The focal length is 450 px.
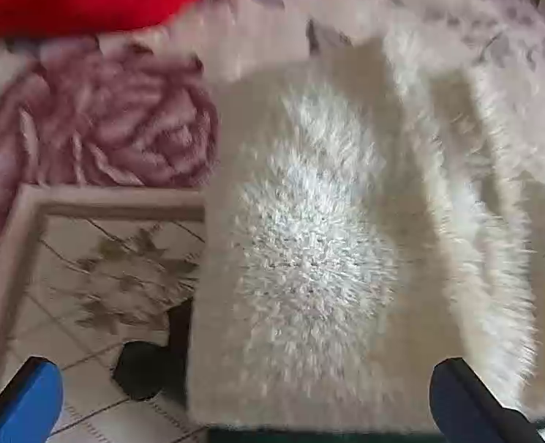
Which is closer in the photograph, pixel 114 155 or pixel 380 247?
pixel 380 247

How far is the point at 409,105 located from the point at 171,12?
0.55m

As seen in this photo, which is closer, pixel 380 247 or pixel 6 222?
pixel 380 247

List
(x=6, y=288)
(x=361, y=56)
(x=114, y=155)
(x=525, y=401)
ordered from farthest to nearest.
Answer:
(x=114, y=155) > (x=6, y=288) > (x=361, y=56) > (x=525, y=401)

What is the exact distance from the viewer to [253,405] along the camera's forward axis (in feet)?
0.80

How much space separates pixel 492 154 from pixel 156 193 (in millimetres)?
372

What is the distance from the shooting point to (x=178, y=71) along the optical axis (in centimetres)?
64.9

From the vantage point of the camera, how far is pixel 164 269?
18.09 inches

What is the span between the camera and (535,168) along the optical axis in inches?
11.10

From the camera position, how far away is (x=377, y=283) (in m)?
0.26

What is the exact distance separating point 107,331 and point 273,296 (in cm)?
23.6

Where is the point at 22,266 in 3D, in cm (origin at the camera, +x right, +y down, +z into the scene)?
(-28.6, 5.0, 45.5)

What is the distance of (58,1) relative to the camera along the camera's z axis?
593 millimetres

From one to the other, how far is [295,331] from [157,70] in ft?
1.74

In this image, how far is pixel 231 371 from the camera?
0.821 feet

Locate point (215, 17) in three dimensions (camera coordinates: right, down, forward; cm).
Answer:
(-9.7, -36.1, 73.2)

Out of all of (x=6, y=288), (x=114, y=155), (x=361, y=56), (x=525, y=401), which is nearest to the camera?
(x=525, y=401)

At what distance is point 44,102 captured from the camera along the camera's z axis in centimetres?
61.5

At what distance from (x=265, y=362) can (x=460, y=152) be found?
0.626 feet

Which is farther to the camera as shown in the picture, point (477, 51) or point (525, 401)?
point (477, 51)

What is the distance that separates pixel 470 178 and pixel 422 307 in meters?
0.10

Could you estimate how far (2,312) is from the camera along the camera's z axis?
0.42 metres

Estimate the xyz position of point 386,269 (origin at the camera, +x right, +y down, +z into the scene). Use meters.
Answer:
(0.069, 0.028, 0.263)
